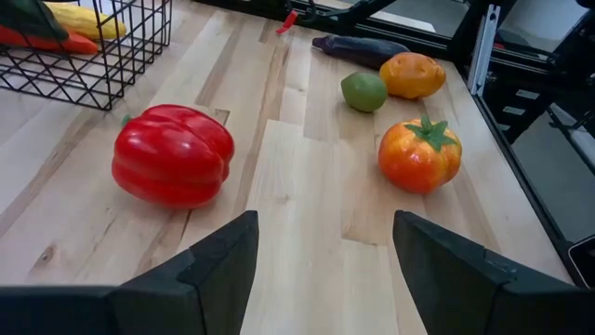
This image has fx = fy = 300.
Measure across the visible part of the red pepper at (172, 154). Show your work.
Actual size ≈ 7.8 cm
Endpoints: (158, 203), (186, 107)
Size in the image = √((186 - 158)² + (203 - 107)²) = 100 px
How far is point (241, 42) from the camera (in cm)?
46.5
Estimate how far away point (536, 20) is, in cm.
303.9
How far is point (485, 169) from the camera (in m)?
0.375
